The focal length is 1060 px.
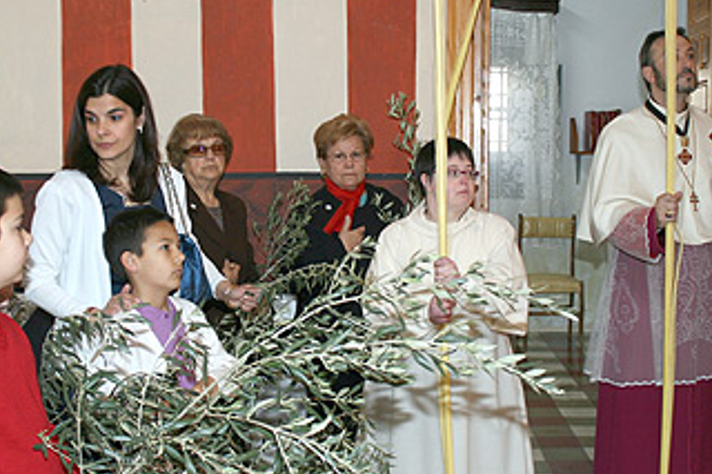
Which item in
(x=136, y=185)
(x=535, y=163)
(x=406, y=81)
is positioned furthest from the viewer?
(x=535, y=163)

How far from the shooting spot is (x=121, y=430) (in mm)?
1879

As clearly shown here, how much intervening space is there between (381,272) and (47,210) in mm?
1151

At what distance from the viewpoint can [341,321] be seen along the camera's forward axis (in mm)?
1850

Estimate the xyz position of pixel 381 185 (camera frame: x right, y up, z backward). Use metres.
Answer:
(0.12, 0.23, -4.78)

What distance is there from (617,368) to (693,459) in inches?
18.4

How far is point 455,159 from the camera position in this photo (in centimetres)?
328

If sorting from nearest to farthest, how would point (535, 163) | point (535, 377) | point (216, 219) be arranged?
point (535, 377) → point (216, 219) → point (535, 163)

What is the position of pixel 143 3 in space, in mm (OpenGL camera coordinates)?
(-972, 1070, -4835)

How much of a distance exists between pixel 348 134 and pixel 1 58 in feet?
5.89

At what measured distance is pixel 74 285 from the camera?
2.71 meters

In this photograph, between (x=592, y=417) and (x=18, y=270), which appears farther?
(x=592, y=417)

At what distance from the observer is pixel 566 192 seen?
30.2 ft

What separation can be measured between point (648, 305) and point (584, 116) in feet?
17.5

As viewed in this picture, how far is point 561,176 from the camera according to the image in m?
9.21

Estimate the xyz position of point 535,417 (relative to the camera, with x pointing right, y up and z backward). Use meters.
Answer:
(1.06, -1.06, -6.23)

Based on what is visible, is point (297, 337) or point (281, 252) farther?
point (281, 252)

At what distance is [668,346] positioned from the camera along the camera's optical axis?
3.06 metres

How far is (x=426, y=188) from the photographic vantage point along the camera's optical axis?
3.41 m

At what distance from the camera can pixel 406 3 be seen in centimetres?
479

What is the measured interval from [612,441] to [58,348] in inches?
105

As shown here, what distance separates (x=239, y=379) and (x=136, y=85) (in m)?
1.33

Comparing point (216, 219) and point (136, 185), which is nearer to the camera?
point (136, 185)
